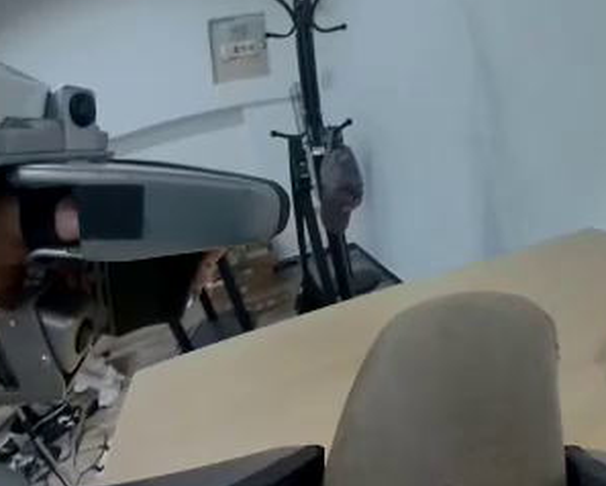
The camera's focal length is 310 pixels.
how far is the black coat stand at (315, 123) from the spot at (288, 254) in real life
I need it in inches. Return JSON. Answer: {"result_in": 91.3}
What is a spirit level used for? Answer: It is used to check whether a surface is level or upright.
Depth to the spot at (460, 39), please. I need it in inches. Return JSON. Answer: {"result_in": 40.4}
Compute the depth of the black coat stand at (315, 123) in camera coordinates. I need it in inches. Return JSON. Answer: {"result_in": 42.7}
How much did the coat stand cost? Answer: I can't tell its price from the photo.
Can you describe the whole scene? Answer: The view is tilted and looks across a light wooden tabletop, with a rounded beige object rising in the foreground between black parts. On the left is grey mechanical equipment, with a cluttered floor below it. In the background, a black coat stand with something dark hanging on it stands near pale walls.
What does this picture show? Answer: It shows a tilted view of a room with a light wooden table, a rounded beige object in front, grey equipment on the left and a black coat stand by a pale wall.
